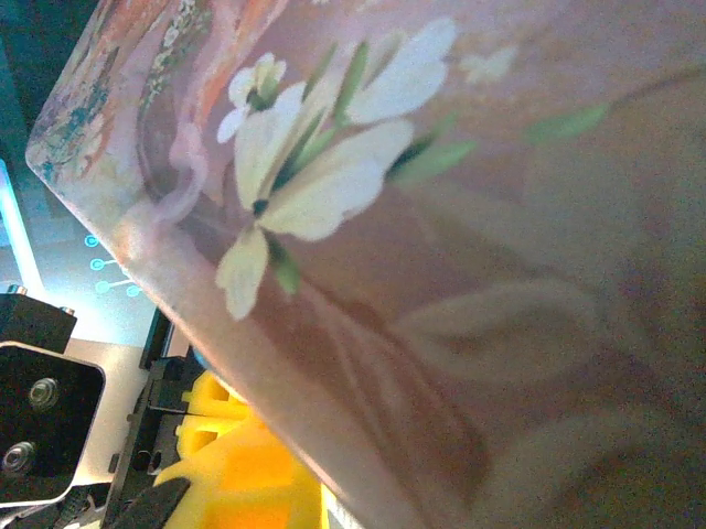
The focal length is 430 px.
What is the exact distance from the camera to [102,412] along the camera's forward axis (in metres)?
0.157

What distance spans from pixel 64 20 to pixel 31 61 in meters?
0.063

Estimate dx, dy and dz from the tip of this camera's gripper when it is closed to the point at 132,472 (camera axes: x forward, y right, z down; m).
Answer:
(0.059, -0.080, 0.038)

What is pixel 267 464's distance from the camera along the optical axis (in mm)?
66

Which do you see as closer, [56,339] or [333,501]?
[333,501]

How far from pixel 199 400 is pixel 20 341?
0.186 feet

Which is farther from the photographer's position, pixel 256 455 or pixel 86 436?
pixel 86 436

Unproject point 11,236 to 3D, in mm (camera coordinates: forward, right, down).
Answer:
(551, -442, -42)

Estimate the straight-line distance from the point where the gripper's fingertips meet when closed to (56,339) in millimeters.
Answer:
109

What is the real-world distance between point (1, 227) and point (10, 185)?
5.6cm

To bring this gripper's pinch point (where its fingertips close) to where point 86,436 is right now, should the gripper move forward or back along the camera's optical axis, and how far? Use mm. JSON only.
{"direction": "forward", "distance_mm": 49}

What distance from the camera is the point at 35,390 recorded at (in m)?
0.127

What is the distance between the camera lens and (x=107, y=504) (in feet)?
0.500

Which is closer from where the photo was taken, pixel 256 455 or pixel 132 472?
pixel 256 455

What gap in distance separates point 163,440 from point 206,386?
26mm

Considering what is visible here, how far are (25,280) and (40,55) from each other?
0.939 feet

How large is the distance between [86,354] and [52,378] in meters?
0.021

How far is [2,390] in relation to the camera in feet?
0.389

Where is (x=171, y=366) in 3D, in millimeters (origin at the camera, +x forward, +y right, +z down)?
(162, -69, 37)

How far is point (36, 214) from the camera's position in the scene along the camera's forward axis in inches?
21.99

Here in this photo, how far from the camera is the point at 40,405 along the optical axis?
0.128 meters

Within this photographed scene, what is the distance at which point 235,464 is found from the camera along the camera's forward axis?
0.217 ft

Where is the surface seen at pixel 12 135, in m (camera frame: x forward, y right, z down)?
(0.518, -0.415, -0.163)

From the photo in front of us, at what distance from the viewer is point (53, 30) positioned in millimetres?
508
